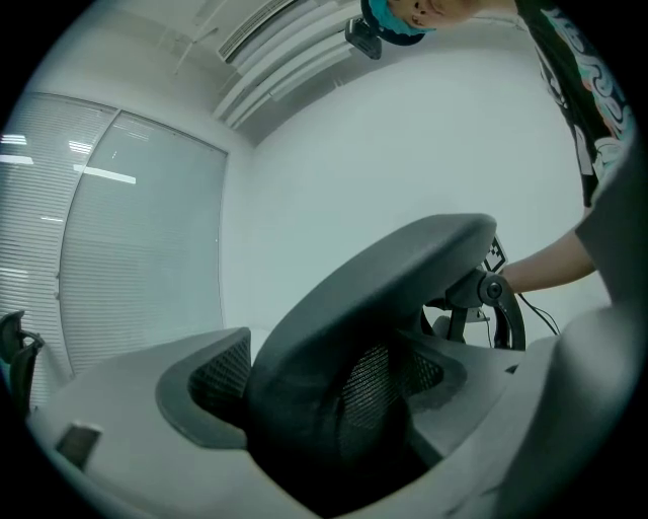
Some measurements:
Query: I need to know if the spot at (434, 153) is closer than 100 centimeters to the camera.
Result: yes
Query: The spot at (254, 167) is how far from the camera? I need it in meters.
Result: 1.393 meters
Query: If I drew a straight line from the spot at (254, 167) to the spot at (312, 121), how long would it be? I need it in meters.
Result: 0.756 meters
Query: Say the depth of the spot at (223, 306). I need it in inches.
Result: 39.7 inches
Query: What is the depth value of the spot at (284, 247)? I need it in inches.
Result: 42.0 inches
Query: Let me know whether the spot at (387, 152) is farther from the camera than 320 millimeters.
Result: yes
